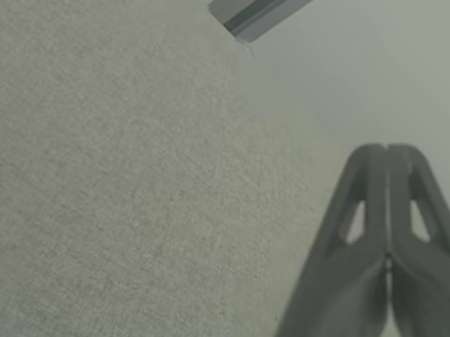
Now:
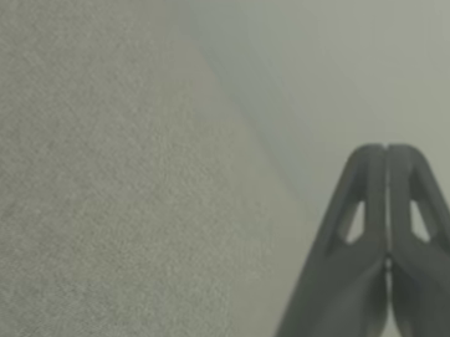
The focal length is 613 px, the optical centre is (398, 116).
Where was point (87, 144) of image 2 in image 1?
[210, 189]
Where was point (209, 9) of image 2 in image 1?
[295, 55]
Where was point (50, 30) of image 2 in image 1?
[161, 98]
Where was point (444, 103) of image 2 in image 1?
out of view
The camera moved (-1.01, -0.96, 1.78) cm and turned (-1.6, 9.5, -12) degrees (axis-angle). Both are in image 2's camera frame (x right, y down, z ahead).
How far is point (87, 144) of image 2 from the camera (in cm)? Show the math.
In image 1: (210, 189)
Lens distortion: small
Without the rotation = (210, 189) rotated by (1.6, -9.5, 12) degrees = (83, 122)
Disparity in y = 122 - 144 = -22 px
Pixels from centre = 122 - 116 = 6 px
Depth = (focal length · move down - pixels from centre · move ahead) / disparity = (613 · (-0.96) - 6 · 1.78) / (-22) = (-588.48 - 10.68) / (-22) = -599.16 / (-22) = 27.2 cm
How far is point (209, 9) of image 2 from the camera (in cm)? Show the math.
In image 1: (295, 55)
Lens distortion: small
Without the rotation = (295, 55) rotated by (1.6, -9.5, 12) degrees = (204, 3)
Disparity in y = 3 - 9 = -6 px, too small to triangulate
Estimated depth ≈ 72.4 cm
